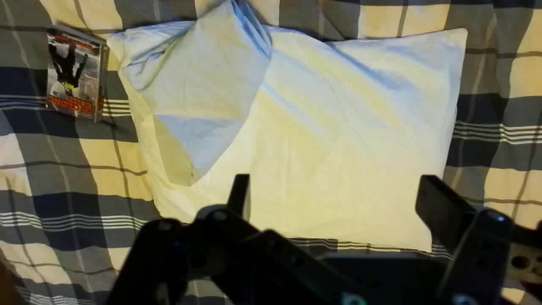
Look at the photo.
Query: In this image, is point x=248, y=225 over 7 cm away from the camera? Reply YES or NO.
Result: YES
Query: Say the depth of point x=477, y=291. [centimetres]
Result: 7.1
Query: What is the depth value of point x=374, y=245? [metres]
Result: 0.681
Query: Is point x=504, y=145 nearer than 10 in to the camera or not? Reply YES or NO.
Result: NO
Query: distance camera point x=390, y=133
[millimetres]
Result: 548
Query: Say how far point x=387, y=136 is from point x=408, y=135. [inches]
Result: 1.4
